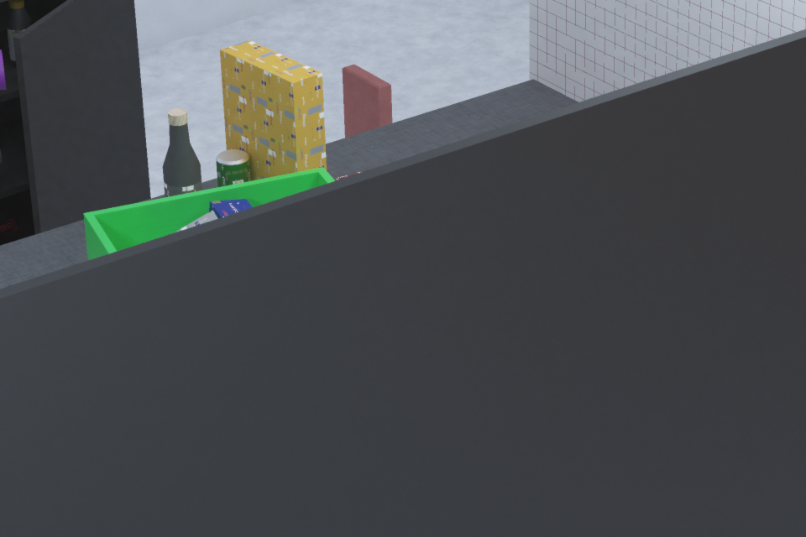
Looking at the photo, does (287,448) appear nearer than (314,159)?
Yes

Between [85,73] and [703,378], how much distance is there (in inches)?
66.79

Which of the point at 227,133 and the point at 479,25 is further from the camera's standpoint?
the point at 479,25

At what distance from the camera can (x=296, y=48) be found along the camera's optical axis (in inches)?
270.16

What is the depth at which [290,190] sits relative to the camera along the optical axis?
3.633m

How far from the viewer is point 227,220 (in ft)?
8.948

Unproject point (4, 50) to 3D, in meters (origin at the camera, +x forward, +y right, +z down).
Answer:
(4.777, -0.803, -0.439)

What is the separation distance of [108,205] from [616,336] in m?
1.793

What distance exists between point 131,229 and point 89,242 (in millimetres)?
68

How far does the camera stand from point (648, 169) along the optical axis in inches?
121.49

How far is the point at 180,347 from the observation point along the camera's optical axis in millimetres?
2746

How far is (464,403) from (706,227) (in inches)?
16.74

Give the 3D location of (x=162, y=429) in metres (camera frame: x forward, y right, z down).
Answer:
(2.776, -0.282, 0.188)

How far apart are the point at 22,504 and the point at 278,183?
1.033 m

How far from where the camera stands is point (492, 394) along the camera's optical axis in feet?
10.088

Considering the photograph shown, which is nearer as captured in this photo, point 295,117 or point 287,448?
point 287,448

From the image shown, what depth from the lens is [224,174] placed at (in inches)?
148.53

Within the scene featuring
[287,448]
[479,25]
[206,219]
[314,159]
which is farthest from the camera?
[479,25]

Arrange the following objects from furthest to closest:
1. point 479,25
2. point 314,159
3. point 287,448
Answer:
point 479,25
point 314,159
point 287,448

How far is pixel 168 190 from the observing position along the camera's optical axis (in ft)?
12.270

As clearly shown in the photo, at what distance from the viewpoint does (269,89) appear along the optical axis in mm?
3701

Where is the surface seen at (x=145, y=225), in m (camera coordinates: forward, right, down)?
(3.565, -0.387, -0.065)

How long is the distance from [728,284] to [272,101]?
32.95 inches
